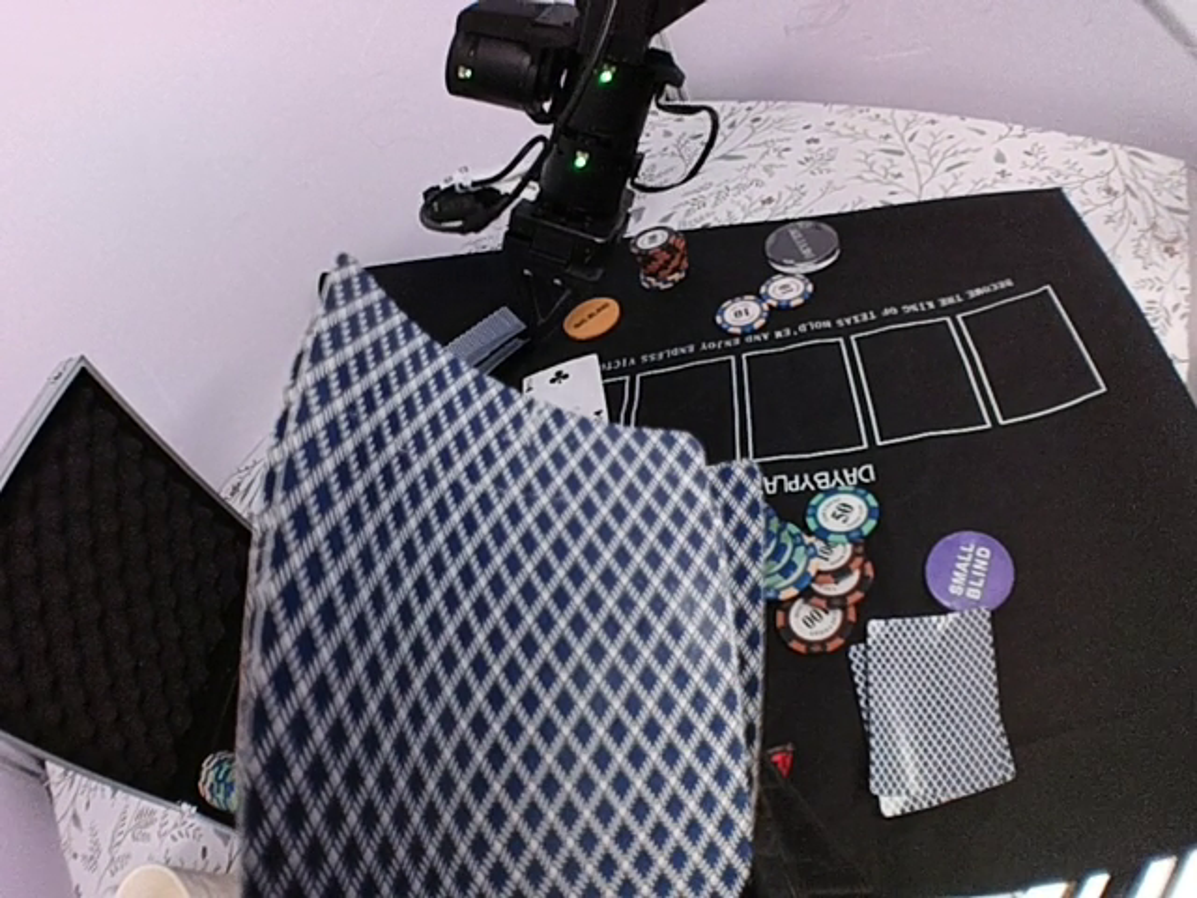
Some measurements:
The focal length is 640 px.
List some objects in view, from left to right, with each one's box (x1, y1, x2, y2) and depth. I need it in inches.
1. black foam-lined case: [0, 359, 251, 823], 12.0 in
2. black poker mat: [374, 191, 1197, 894], 13.5 in
3. white playing card: [524, 355, 608, 423], 18.4 in
4. poker chip: [716, 296, 769, 335], 17.8 in
5. poker chip: [759, 275, 814, 311], 17.7 in
6. poker chip: [765, 221, 840, 275], 18.5 in
7. poker chip: [765, 520, 793, 580], 12.3 in
8. poker chip: [774, 599, 857, 655], 11.4 in
9. poker chip: [806, 488, 881, 544], 12.6 in
10. poker chip: [806, 559, 875, 610], 11.5 in
11. poker chip: [810, 535, 864, 574], 12.1 in
12. poker chip: [812, 554, 866, 595], 11.6 in

